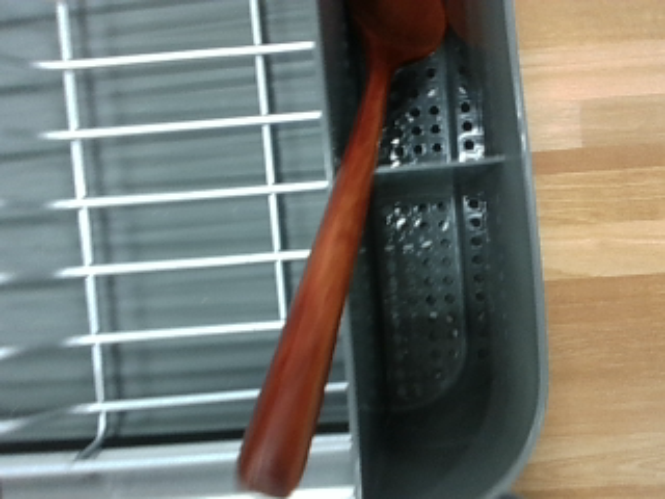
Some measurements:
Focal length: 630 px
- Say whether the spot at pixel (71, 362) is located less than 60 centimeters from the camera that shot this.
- Yes.
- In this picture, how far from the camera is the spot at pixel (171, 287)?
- 30.0 centimeters.
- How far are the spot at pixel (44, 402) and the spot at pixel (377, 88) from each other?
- 22.1 centimeters.
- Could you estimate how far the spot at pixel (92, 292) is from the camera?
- 28.7 centimeters.
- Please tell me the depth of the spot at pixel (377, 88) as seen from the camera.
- 20.4 centimeters.
